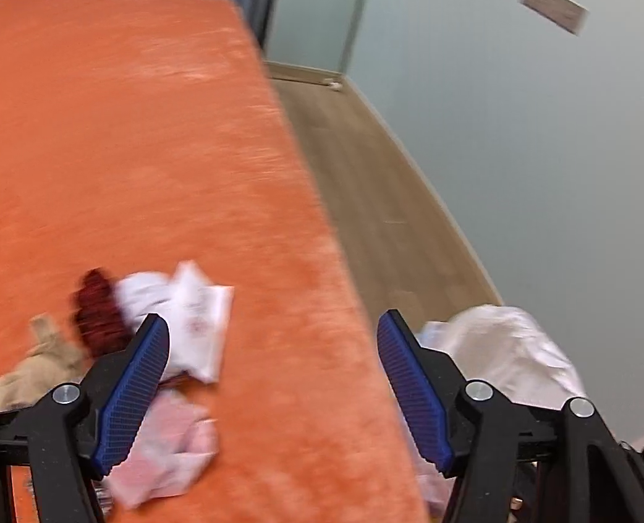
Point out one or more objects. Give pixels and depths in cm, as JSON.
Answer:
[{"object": "pinkish wrapper", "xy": [171, 451], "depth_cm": 24.2}, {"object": "white printed wrapper", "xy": [196, 314], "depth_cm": 32.3}, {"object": "orange bed", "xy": [21, 161], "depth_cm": 39.5}, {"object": "dark red scrap", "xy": [96, 309], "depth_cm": 28.1}]

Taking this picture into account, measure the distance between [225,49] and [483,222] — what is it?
3.237ft

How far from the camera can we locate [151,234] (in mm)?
399

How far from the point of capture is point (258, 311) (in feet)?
1.251

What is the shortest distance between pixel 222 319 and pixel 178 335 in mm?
70

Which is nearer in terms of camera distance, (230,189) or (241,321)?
(241,321)

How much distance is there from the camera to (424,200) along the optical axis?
1490mm

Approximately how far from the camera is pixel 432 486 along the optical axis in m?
0.333

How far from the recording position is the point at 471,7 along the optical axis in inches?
43.85

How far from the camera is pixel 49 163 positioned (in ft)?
1.349

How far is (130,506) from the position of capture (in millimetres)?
208

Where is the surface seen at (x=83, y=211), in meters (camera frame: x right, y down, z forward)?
(-0.281, -0.054, 0.385)

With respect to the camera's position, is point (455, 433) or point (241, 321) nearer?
point (455, 433)

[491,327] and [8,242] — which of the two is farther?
[491,327]

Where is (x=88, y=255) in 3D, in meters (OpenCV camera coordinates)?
(-0.247, -0.001, 0.352)

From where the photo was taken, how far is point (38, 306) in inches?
11.57

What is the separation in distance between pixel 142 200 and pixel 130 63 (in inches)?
17.41

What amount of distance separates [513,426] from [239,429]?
0.892 ft
